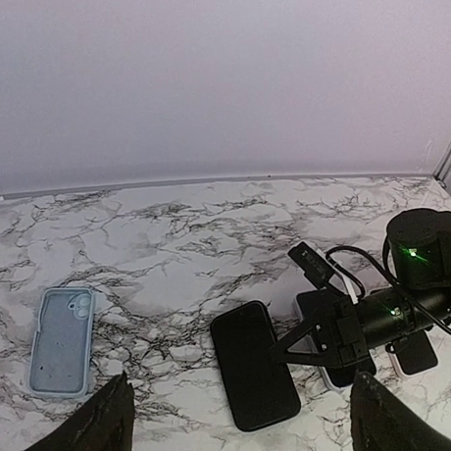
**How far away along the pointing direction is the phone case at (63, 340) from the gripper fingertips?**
0.201 meters

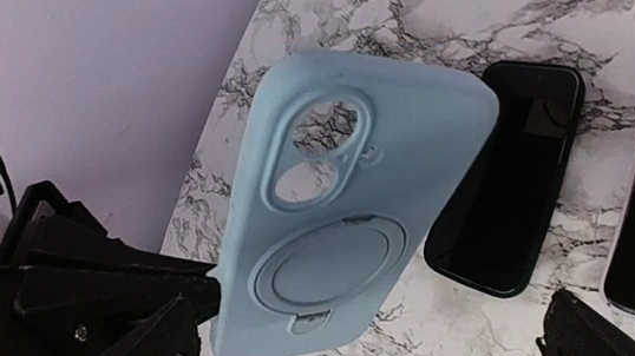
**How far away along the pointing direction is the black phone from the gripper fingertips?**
0.142 meters

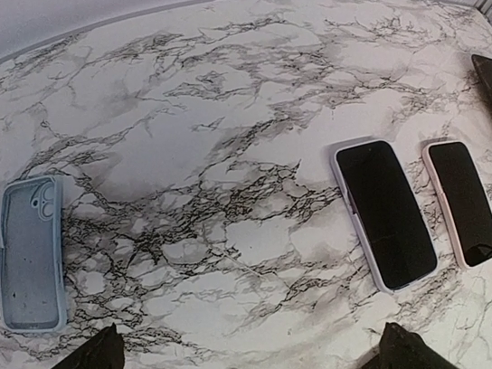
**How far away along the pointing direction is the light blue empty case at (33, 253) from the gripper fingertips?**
0.129 meters

